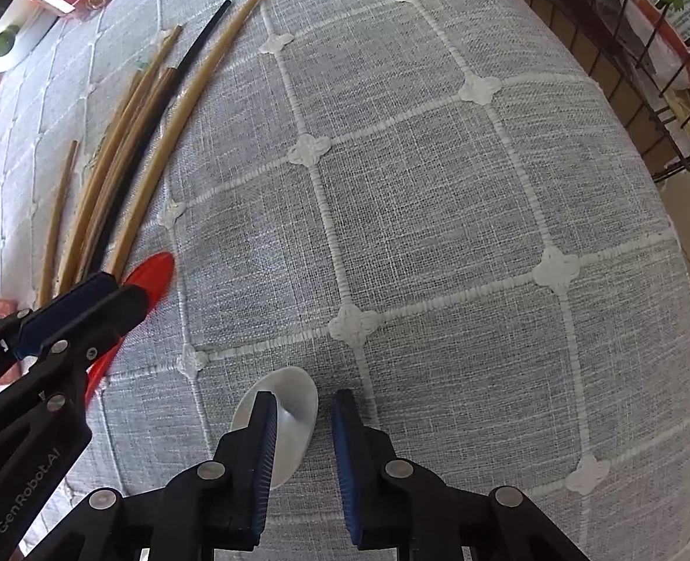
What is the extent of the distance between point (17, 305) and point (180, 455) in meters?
0.194

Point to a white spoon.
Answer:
(286, 422)

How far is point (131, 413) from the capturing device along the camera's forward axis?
146mm

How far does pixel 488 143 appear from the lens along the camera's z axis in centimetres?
11.4

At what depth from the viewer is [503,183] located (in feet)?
0.365

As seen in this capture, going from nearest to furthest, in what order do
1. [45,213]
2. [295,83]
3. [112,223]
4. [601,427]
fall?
[601,427] → [295,83] → [112,223] → [45,213]

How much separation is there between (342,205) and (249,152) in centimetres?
5.0

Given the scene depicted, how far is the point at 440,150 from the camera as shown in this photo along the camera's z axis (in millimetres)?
120

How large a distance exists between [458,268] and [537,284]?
27mm

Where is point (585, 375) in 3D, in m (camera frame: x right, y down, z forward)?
(0.080, 0.029, 0.096)

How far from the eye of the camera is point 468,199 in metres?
0.115

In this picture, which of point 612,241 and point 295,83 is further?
point 295,83

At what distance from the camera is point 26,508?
4.9 cm

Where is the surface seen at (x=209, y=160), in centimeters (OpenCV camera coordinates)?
(-6.0, -5.6, 14.9)

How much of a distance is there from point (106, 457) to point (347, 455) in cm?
15.8

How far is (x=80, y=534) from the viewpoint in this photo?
41 millimetres

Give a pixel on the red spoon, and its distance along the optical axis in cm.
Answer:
(151,275), 14.5 cm

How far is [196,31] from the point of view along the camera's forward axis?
0.167 meters

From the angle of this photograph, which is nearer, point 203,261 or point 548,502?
point 548,502
